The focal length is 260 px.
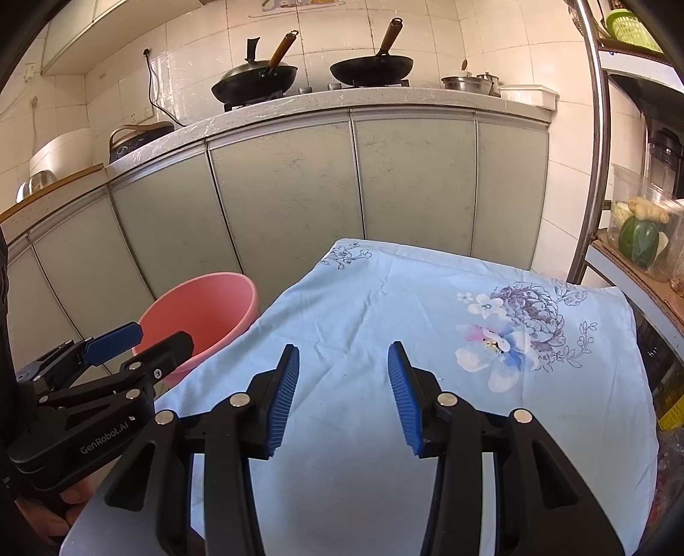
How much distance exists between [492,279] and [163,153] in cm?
80.8

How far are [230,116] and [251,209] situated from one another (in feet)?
0.894

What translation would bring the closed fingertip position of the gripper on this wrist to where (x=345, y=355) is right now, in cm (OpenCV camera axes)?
(0.2, 4.0, 14.0)

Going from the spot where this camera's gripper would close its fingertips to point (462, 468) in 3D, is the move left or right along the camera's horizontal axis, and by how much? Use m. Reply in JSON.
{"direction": "right", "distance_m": 0.028}

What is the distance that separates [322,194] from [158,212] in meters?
0.500

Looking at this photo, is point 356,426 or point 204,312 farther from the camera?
point 204,312

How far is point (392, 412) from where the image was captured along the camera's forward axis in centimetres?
20.8

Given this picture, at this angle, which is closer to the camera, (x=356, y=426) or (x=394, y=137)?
(x=356, y=426)

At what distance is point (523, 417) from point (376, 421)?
164mm

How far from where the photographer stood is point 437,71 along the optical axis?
3.091 feet

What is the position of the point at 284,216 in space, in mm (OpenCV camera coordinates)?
(-163, -185, 717)

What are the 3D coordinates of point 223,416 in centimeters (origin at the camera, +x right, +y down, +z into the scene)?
(-3.7, 4.1, 6.7)

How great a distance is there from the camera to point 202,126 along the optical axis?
0.524 m

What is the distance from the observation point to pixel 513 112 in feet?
1.945

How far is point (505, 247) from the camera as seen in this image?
2.934 feet

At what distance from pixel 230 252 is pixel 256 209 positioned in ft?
0.531

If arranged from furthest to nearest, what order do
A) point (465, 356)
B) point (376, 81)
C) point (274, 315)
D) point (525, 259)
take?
point (525, 259), point (376, 81), point (274, 315), point (465, 356)

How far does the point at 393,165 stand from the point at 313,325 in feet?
1.822

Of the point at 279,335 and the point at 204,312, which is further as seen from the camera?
the point at 204,312

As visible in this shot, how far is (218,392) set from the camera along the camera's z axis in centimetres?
23.6

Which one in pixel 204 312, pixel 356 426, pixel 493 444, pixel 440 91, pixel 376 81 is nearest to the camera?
pixel 493 444

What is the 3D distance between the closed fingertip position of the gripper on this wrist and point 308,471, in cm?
12.5

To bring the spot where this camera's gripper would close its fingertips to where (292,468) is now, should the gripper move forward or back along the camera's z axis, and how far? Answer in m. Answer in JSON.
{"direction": "forward", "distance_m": 0.043}

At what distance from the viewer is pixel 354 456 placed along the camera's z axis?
0.178 metres

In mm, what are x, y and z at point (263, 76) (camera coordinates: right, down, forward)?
(-248, -648, 615)

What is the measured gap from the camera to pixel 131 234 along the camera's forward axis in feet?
2.098

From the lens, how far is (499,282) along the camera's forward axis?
0.312 m
